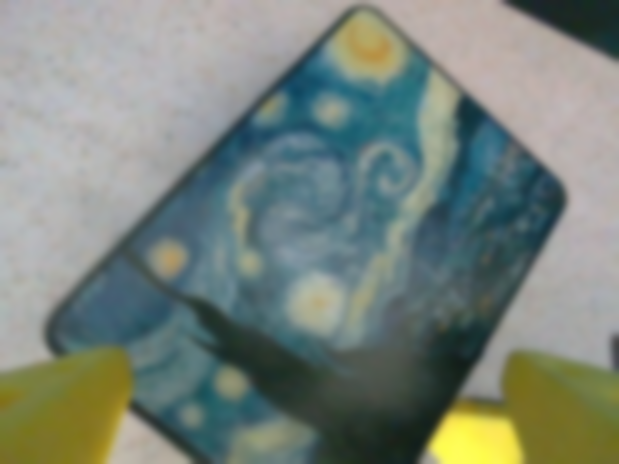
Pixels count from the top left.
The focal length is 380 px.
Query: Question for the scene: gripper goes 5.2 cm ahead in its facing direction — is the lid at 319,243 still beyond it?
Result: yes
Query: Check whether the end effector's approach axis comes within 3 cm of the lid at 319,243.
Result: yes
